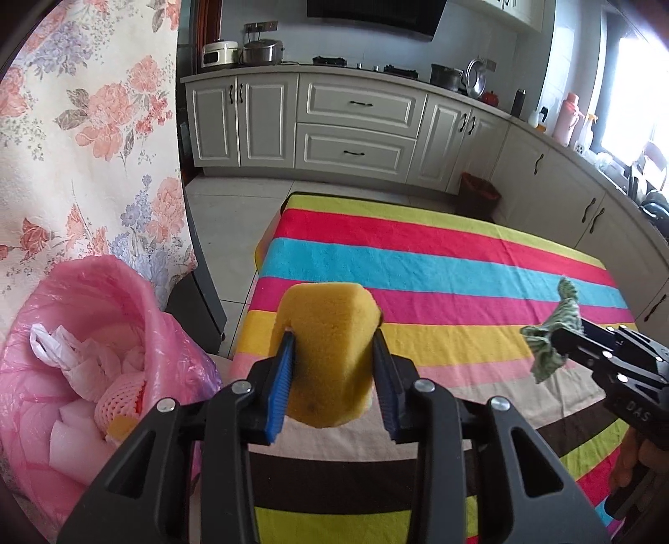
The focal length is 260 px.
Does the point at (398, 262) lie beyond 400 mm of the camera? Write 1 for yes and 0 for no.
0
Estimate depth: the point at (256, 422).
6.6 cm.
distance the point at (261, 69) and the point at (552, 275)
161.9 cm.
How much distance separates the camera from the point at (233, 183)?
162.8 cm.
